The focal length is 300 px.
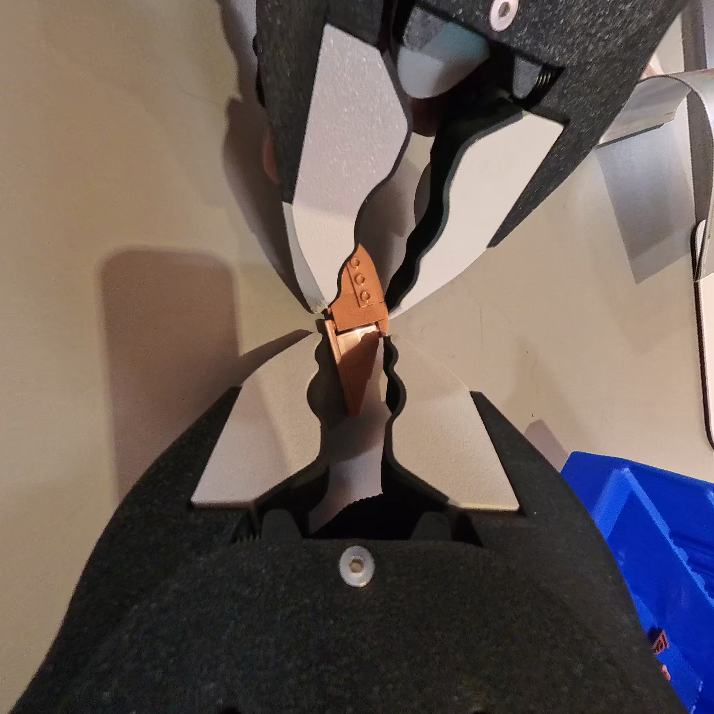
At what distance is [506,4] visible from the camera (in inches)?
2.51

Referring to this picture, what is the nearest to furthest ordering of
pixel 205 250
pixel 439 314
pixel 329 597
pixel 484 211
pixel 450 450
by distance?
pixel 329 597
pixel 450 450
pixel 484 211
pixel 205 250
pixel 439 314

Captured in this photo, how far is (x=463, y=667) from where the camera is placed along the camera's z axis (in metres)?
0.04

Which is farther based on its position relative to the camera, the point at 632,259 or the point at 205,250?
the point at 632,259

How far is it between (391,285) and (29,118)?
0.15 m

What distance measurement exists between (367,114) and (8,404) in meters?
0.15

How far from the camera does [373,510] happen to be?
153mm

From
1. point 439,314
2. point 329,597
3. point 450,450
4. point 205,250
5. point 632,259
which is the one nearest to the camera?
point 329,597

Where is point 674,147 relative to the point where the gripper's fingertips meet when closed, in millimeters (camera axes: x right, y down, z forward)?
(304, -191, 141)

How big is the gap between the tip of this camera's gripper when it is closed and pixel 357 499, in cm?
8.1

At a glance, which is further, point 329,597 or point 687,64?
point 687,64

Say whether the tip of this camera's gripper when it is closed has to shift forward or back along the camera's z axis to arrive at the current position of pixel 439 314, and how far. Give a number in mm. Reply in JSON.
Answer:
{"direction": "forward", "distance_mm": 32}

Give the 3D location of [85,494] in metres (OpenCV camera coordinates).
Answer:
(-0.101, 0.051, 0.112)

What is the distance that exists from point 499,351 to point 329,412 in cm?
11.8

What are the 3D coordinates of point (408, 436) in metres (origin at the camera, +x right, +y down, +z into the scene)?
(0.014, 0.021, 0.079)

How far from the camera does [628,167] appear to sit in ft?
0.84

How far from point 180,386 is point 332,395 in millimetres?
67

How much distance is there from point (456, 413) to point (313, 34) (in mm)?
98

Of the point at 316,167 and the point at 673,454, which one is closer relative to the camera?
the point at 316,167

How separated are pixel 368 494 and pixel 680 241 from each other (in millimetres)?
368

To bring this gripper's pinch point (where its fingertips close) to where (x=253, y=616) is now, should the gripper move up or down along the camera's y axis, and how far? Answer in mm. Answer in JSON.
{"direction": "down", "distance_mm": 47}

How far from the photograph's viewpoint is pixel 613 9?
2.56 inches

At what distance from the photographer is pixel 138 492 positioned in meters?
0.06

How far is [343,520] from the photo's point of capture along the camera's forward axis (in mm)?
147

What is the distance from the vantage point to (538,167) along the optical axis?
0.09m

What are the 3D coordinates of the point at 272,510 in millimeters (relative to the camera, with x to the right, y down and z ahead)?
(-17, 31, 60)

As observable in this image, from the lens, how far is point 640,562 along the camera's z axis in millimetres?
191
